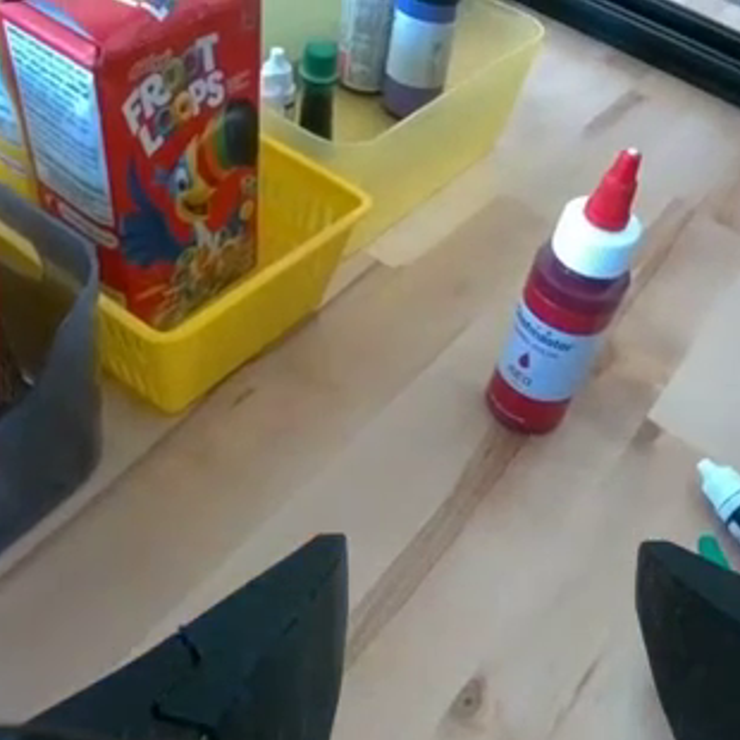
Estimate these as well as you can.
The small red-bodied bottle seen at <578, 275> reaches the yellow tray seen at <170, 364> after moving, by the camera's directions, 13.5 cm to the left, 2.9 cm down and 0.2 cm back.
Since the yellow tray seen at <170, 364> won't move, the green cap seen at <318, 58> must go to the left in the image to meet it.
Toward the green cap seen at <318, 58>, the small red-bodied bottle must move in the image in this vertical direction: up.
